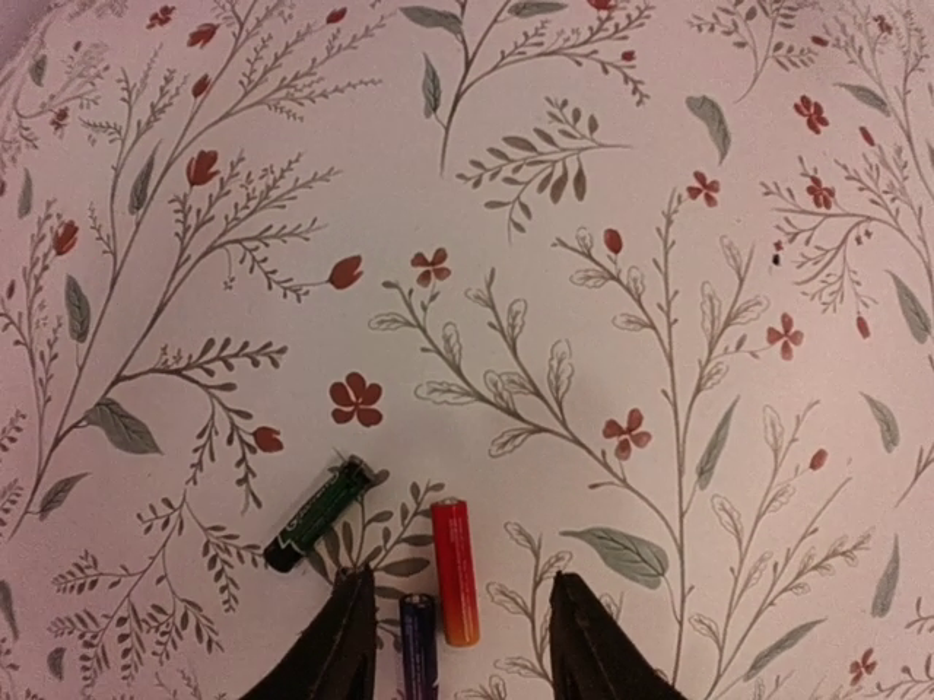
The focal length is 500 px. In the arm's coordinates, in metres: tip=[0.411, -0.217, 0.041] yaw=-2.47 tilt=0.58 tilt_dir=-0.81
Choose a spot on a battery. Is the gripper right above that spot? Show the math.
Battery: at (448, 514)
Spot straight below the gripper: (471, 550)
Gap right in the image ≈ -0.006 m
Gap up in the image ≈ 0.010 m
Image right, in the arm's axes = (cos(yaw), sin(yaw)) = (cos(-2.47), sin(-2.47)) = (-0.783, -0.622)
Image up, in the arm's axes = (-sin(yaw), cos(yaw)) = (0.622, -0.783)
Move = gap right × image right + gap up × image up = -0.006 × (-0.783, -0.622) + 0.010 × (0.622, -0.783) = (0.011, -0.004) m
Goal = tip + move = (0.411, -0.217) + (0.011, -0.004) = (0.422, -0.221) m
Length of the move = √(0.011² + (-0.004)²) = 0.012 m
Lined up (within 0.02 m)? 0.012 < 0.02, so yes
